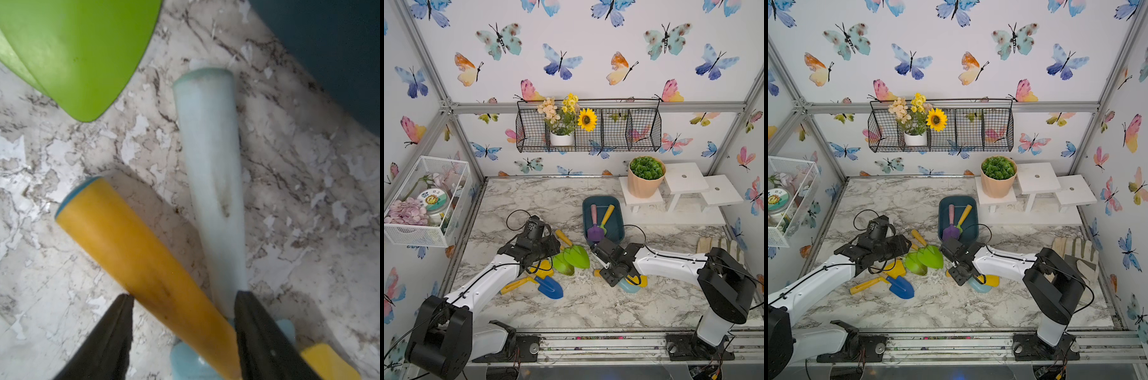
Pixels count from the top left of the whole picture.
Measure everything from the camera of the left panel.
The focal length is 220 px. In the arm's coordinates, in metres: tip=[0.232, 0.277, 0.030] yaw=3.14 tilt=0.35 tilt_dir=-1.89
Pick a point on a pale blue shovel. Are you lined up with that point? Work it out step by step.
Pale blue shovel: at (210, 147)
Spot straight below the gripper: (180, 308)
Error right in the picture ~ 0.012 m
Error up in the picture ~ 0.064 m
Picture right, in the arm's axes = (cos(yaw), sin(yaw)) = (cos(3.14), sin(3.14)) = (-1.000, 0.002)
Picture up, in the arm's axes = (-sin(yaw), cos(yaw)) = (-0.002, -1.000)
Move = error right * picture right + error up * picture up = 0.012 * (-1.000, 0.002) + 0.064 * (-0.002, -1.000) = (-0.012, -0.064) m
Target = tip + move = (0.232, 0.277) + (-0.012, -0.064) = (0.220, 0.213) m
Distance to move = sqrt((-0.012)**2 + (-0.064)**2) = 0.065 m
Lined up (within 0.02 m)? 0.065 >= 0.02, so no
